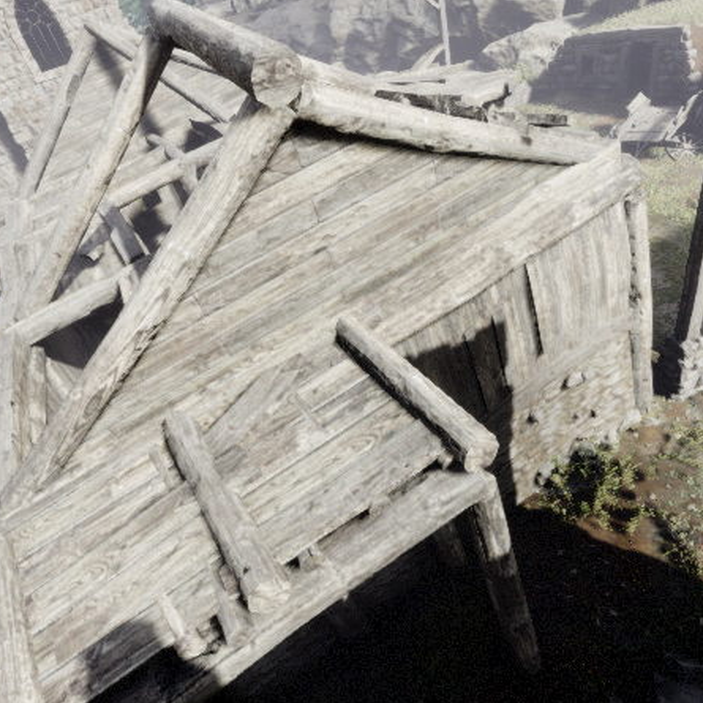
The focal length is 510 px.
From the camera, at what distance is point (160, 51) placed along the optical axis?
7782 mm

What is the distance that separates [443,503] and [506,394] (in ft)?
12.3

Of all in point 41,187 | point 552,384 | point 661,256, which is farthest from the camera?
point 41,187

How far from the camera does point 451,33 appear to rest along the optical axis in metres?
27.6

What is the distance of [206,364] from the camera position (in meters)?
5.54

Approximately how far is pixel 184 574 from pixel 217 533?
0.47 metres

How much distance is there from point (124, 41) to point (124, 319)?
13.4 metres

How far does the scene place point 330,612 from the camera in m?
7.79

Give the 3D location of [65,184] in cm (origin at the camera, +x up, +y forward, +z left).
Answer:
(521, 1589, 897)

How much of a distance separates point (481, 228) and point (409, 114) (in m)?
1.91

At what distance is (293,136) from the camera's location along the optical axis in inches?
187

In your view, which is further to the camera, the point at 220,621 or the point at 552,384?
the point at 552,384

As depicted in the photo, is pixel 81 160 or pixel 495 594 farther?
pixel 81 160

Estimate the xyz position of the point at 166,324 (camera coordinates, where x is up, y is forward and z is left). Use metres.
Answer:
(0.26, 5.05, 1.86)

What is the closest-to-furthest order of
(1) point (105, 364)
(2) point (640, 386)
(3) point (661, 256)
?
(1) point (105, 364) → (2) point (640, 386) → (3) point (661, 256)

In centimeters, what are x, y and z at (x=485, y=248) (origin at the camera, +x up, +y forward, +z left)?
(131, 668, -173)

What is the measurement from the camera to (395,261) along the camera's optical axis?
6200 mm

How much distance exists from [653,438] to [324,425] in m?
7.78

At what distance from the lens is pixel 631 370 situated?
9.56 m

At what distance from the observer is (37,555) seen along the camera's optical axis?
491cm

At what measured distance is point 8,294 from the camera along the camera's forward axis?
32.3ft

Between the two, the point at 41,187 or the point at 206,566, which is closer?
the point at 206,566

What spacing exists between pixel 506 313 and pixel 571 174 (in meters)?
1.97
